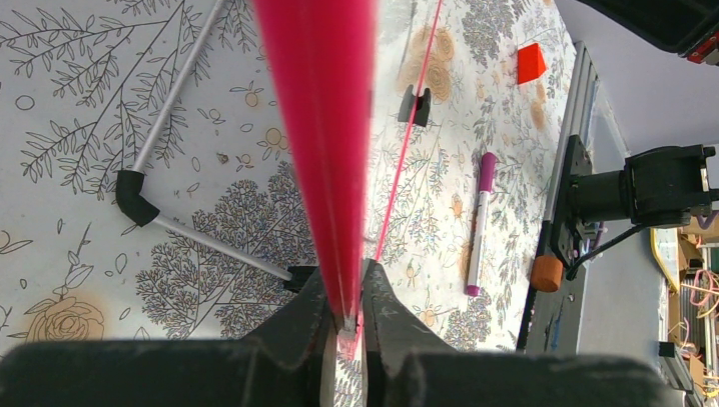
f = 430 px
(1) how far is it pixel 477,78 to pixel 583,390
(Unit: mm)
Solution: roughly 445mm
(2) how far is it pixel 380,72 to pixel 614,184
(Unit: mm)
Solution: roughly 361mm
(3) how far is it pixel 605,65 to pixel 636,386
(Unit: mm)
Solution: roughly 860mm
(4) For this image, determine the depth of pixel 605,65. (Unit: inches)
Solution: roughly 30in
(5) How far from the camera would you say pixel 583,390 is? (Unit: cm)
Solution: roughly 3cm
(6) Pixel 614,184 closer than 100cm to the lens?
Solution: yes
